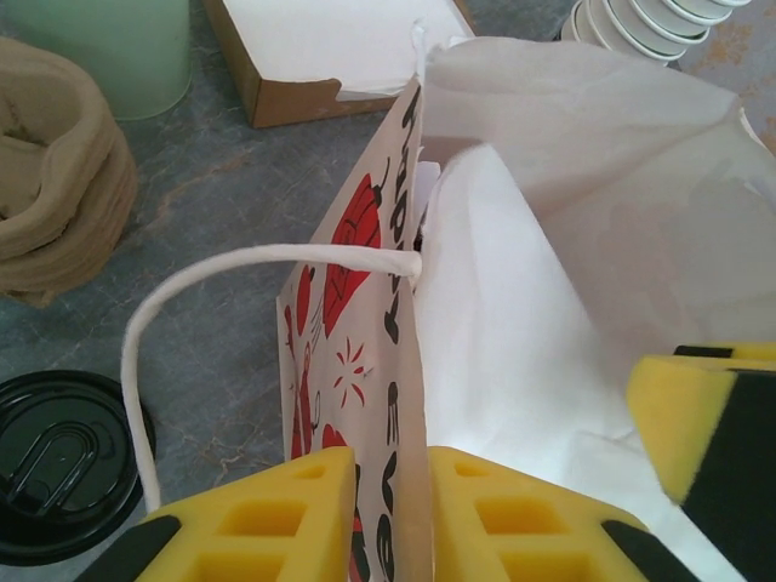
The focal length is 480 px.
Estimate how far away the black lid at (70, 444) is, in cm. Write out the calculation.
Physical size ~ 8.9 cm
Edges: (70, 371), (70, 555)
Apparent size = 555 - 371 = 184 px
Distance from the camera = focal length * physical size / apparent size = 480 * 8.9 / 184 = 23.2 cm
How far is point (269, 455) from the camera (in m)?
0.32
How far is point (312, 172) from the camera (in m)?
0.39
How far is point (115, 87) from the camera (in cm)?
31.4
